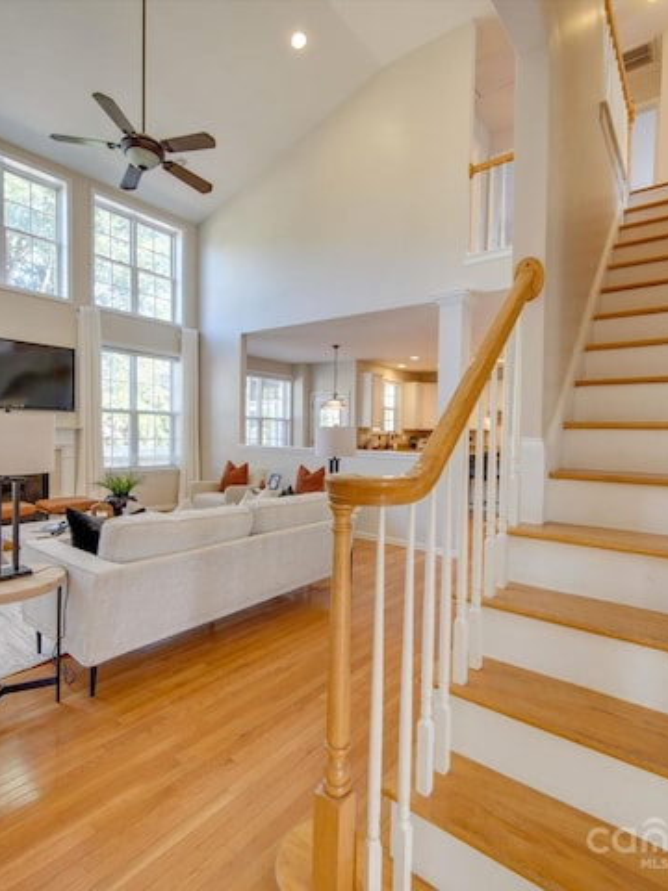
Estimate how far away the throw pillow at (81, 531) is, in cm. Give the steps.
Opposite edges: (84, 510), (84, 551)
Physical size ≈ 22.1 cm
Size in pixels = 551 − 510 = 41 px
Focal length ≈ 470 px
Depth = focal length × physical size ÷ size in pixels = 470 × 22.1 ÷ 41 = 253.3 cm
